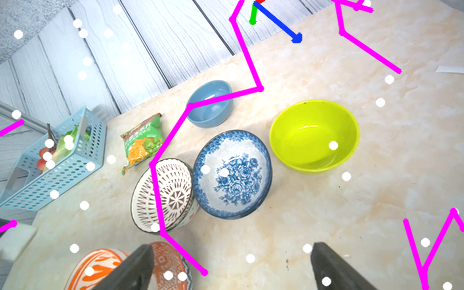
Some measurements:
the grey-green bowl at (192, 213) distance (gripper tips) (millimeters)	166
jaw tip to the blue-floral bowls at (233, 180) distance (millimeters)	165
